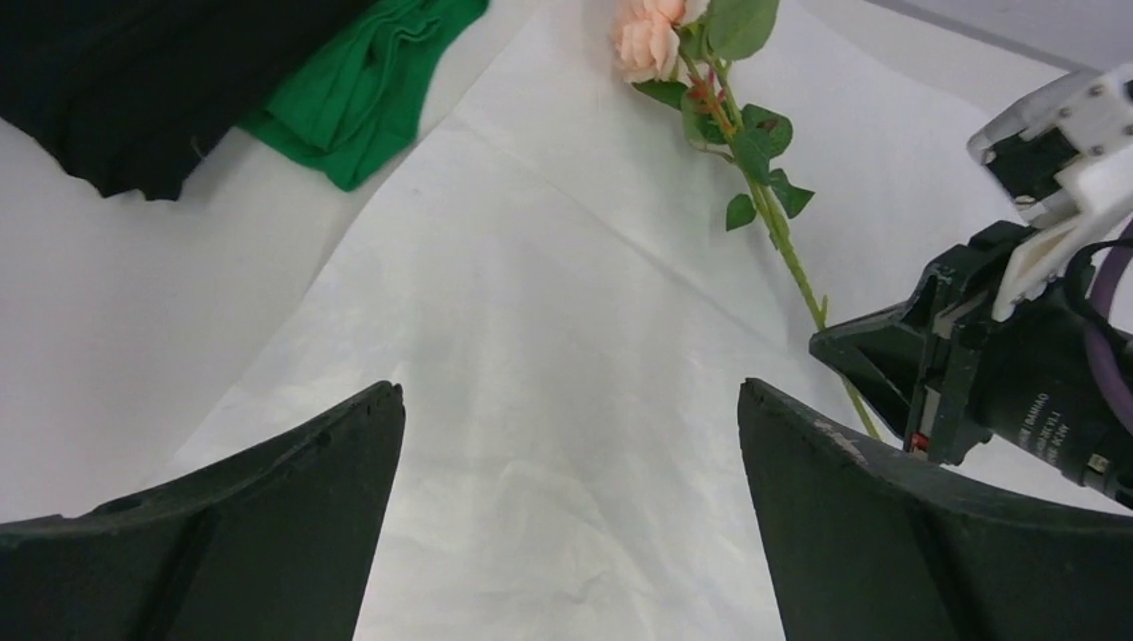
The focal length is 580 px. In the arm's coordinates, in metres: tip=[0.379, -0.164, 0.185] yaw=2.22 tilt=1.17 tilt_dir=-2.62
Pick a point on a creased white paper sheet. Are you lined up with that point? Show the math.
Creased white paper sheet: pixel (540, 287)
Where the gripper would land if it went straight down: (479, 437)
Gap right in the image ≈ 0.031 m
Gap up in the image ≈ 0.084 m
Image right, in the arm's axes = (cos(yaw), sin(yaw)) = (cos(2.22), sin(2.22)) = (-0.605, 0.797)
Image up, in the arm's axes = (-sin(yaw), cos(yaw)) = (-0.797, -0.605)
Move = gap right × image right + gap up × image up = 0.031 × (-0.605, 0.797) + 0.084 × (-0.797, -0.605) = (-0.086, -0.026) m
New position = tip + move = (0.379, -0.164) + (-0.086, -0.026) = (0.293, -0.190) m
Length of the move = √((-0.086)² + (-0.026)²) = 0.090 m
Lined up (within 0.02 m)? 0.090 ≥ 0.02, so no
